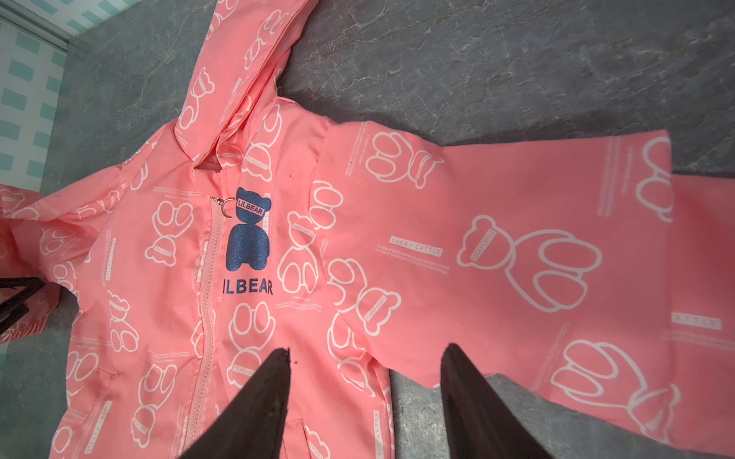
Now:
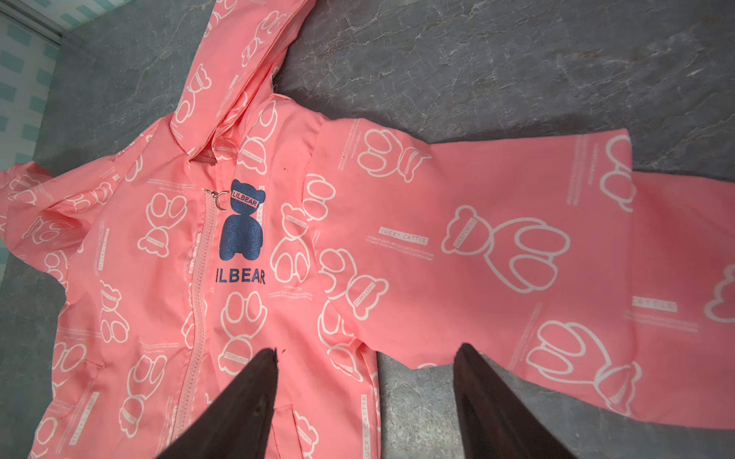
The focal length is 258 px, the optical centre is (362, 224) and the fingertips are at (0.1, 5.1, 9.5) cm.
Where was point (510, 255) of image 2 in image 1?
[534, 271]
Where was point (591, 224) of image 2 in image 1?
[625, 236]
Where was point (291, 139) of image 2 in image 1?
[297, 144]
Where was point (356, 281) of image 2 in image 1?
[366, 294]
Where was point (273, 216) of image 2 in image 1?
[279, 225]
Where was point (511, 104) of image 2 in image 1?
[530, 101]
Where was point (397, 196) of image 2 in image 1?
[409, 203]
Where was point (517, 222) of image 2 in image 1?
[542, 234]
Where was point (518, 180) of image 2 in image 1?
[540, 187]
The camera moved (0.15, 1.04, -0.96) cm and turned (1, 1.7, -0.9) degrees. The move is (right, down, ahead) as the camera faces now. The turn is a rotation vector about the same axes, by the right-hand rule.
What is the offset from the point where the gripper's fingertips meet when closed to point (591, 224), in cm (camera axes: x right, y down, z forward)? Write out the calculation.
Same point in image 1: (625, 236)
Lens distortion: small
With the camera's turn undone = (625, 236) rotated by (-1, -1.7, 0.9) degrees = (610, 244)
Parallax in y = 244 - 224 = 20 px
Pixels from centre = 244 - 224 = 20 px
Depth = (focal length · move down - pixels from centre · move ahead) / parallax = (258 · 1.04 - 20 · (-0.96)) / 20 = (268.32 - (-19.2)) / 20 = 287.52 / 20 = 14.4 cm
Right of the camera = (x - centre x) · depth / focal length = (591 - 362) · 14.4 / 258 = 12.8 cm
Down from the camera = (y - centre y) · depth / focal length = (224 - 224) · 14.4 / 258 = 0.0 cm
From the fingertips = (right, down, depth) - fingertips = (12.8, 0.0, 14.4) - (0.1, 5.1, 9.5) = (12.7, -5.1, 4.9) cm
Would closing now pinch that exact spot? no
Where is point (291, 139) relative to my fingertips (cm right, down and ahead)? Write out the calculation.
Same point in image 1: (297, 144)
Lens distortion: small
With the camera's turn undone = (297, 144) rotated by (-1, -1.7, 0.9) degrees = (290, 147)
Parallax in y = 147 - 139 = 8 px, too small to triangulate
Estimated depth ≈ 24.1 cm
Right of the camera ≈ -6.6 cm
Down from the camera ≈ -7.5 cm
From the fingertips = (right, down, depth) - fingertips = (-6.6, -7.5, 24.1) - (0.1, 5.1, 9.5) = (-6.7, -12.6, 14.6) cm
Would closing now pinch that exact spot? no
